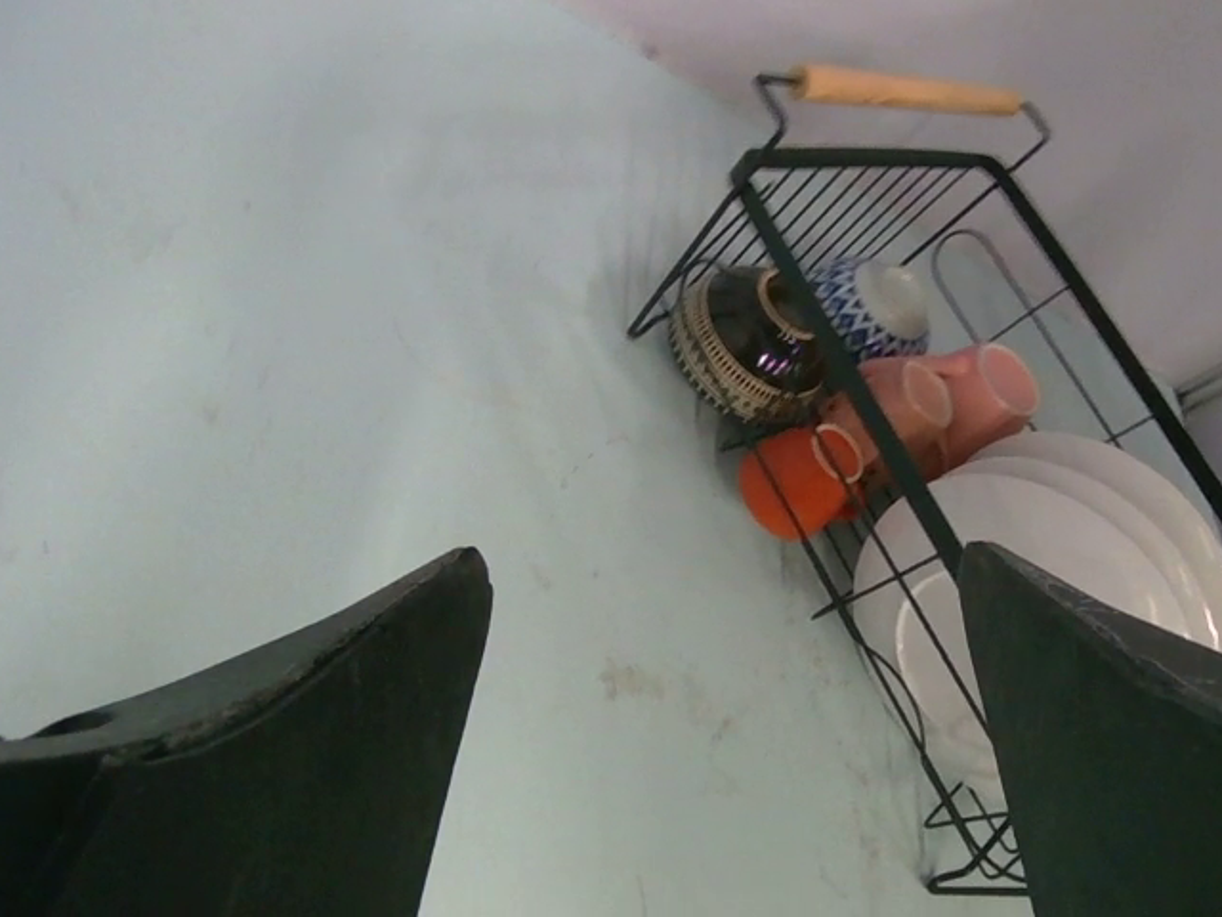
Which way does the orange cup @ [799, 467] travel if it's shoved inward, toward the photo's middle, left or right? -> left
Would the centre of the photo get closer to the orange cup if the orange cup were nudged slightly leftward? -> yes
